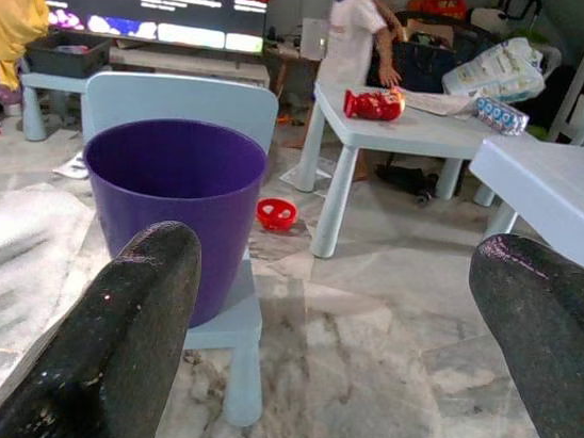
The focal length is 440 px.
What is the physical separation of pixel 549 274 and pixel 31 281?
1429mm

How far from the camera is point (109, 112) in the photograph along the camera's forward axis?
0.881 meters

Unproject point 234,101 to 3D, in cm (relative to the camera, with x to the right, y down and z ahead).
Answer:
(-12.2, -25.0, 91.5)

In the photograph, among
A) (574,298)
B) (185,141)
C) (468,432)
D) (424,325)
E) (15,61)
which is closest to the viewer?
(574,298)

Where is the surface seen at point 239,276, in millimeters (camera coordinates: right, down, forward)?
(-115, 124, 943)

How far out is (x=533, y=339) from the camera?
0.258 ft

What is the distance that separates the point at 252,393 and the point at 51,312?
0.622 metres

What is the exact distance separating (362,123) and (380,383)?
77.3 cm

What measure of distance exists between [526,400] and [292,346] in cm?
113.3

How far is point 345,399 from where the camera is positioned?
3.496 ft

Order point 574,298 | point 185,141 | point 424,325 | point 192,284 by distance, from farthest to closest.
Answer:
point 424,325, point 185,141, point 192,284, point 574,298

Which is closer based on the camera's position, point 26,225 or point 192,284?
point 192,284

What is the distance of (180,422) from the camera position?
0.962 meters

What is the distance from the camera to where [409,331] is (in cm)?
128.0

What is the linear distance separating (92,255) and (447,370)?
111.8 centimetres

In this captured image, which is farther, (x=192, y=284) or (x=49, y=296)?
(x=49, y=296)

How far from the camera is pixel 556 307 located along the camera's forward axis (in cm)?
7.0

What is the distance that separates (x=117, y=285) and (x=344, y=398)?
1.099 meters

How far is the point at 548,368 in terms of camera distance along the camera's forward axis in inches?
2.94

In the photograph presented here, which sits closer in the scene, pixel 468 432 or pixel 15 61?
pixel 468 432

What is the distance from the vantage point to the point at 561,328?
69 millimetres

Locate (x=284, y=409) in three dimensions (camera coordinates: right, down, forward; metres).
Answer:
(-0.019, 0.448, 1.020)

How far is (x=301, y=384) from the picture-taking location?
1082 millimetres
